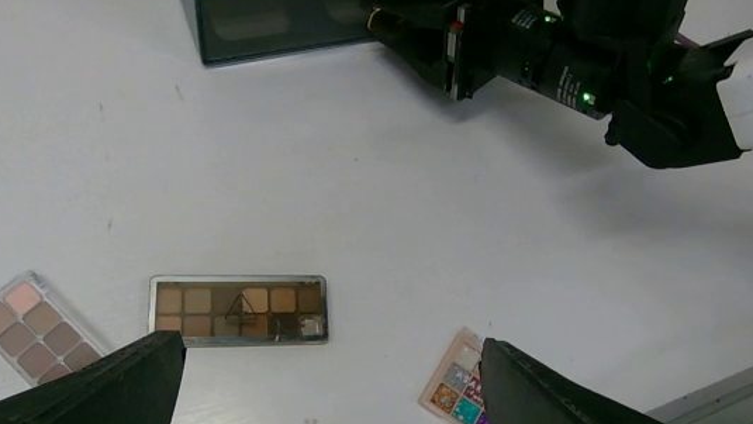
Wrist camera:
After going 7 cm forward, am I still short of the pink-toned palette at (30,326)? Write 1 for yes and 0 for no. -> 1
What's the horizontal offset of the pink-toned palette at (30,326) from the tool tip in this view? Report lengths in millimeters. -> left: 216
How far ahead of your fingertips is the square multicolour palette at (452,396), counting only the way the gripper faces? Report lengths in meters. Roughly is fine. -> 0.12
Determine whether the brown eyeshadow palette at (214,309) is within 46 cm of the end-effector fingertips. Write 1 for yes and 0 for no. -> 1
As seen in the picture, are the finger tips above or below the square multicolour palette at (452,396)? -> above
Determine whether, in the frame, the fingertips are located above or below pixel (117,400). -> above
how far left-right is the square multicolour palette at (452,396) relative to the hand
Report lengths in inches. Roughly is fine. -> right: 3
